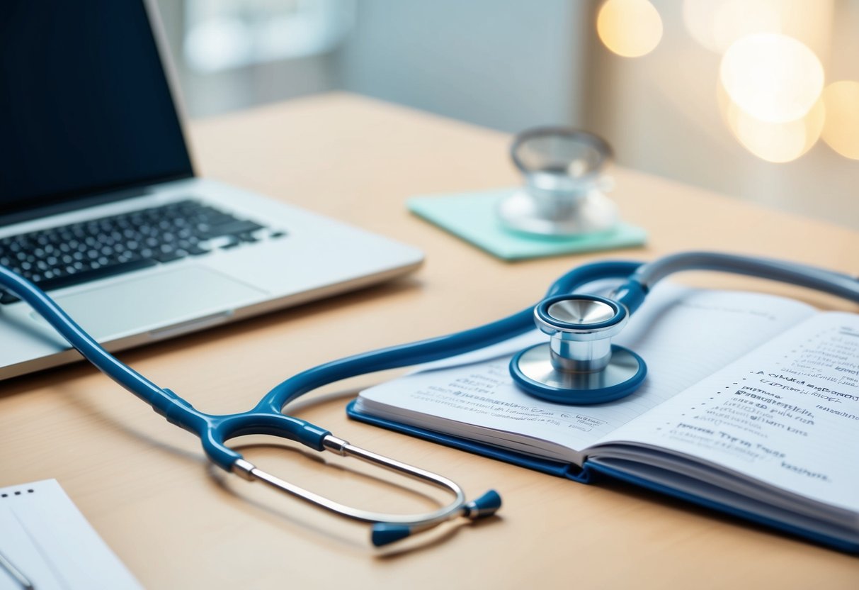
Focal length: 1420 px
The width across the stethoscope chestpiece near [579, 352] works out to 4.6 centimeters.
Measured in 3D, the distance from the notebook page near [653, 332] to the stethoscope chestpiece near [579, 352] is 5.6 centimeters.
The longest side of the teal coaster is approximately 11.2 centimeters.
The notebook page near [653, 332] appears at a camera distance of 54.4 centimeters.
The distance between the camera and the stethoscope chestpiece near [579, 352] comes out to 49.9 centimeters.
